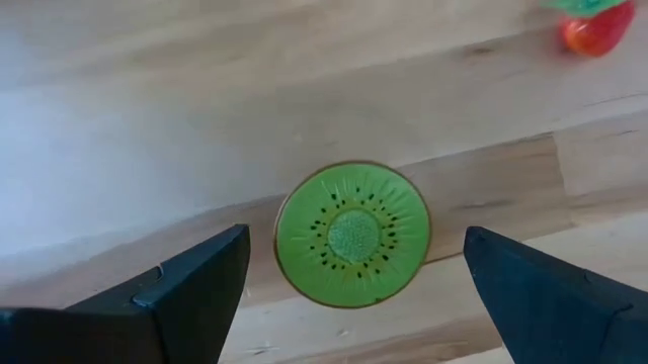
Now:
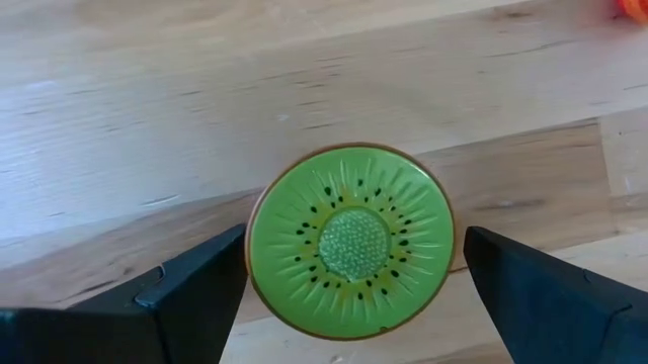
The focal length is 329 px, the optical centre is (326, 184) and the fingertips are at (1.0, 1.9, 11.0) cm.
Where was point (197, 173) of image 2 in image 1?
[227, 185]
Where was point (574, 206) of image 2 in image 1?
[537, 204]
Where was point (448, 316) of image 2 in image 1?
[435, 296]
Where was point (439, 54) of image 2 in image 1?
[421, 84]
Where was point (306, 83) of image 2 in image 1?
[315, 111]
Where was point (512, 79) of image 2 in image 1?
[481, 103]
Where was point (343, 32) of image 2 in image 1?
[345, 70]
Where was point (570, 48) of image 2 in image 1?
[528, 77]
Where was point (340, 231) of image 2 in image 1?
[343, 226]
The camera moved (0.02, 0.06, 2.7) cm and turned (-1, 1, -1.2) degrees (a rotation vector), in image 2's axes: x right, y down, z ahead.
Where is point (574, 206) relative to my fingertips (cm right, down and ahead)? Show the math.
In image 1: (537, 204)
Lens distortion: small
Without the rotation = (537, 204) rotated by (1, -1, 1.2) degrees = (528, 202)
Shift in x = 528 - 574 = -46 px
Pixels from centre = 528 - 326 = 202 px
Depth = (focal length × move right - pixels from centre × move ahead) / shift = (329 × 0.02 - 202 × 2.7) / (-46) = (6.58 - 545.4) / (-46) = -538.82 / (-46) = 11.7 cm
Right of the camera ≈ 9.0 cm
Down from the camera ≈ 0.8 cm
From the fingertips = (right, down, depth) - fingertips = (9.0, 0.8, 11.7) - (1.0, 1.9, 11.0) = (8.0, -1.1, 0.7) cm
Would closing now pinch that exact spot? no
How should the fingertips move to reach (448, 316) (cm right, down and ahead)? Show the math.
In image 1: (435, 296)
Lens distortion: small
Without the rotation = (435, 296) rotated by (1, -1, 1.2) degrees = (426, 291)
Shift in y = 291 - 316 = -25 px
Pixels from centre = 291 - 184 = 107 px
Depth = (focal length × move down - pixels from centre × move ahead) / shift = (329 × 0.06 - 107 × 2.7) / (-25) = (19.74 - 288.9) / (-25) = -269.16 / (-25) = 10.8 cm
Right of the camera = (x - centre x) × depth / focal length = (448 - 326) × 10.8 / 329 = 4.0 cm
Down from the camera = (y - centre y) × depth / focal length = (316 - 184) × 10.8 / 329 = 4.3 cm
From the fingertips = (right, down, depth) - fingertips = (4.0, 4.3, 10.8) - (1.0, 1.9, 11.0) = (3.0, 2.4, -0.2) cm
Would closing now pinch that exact spot? no
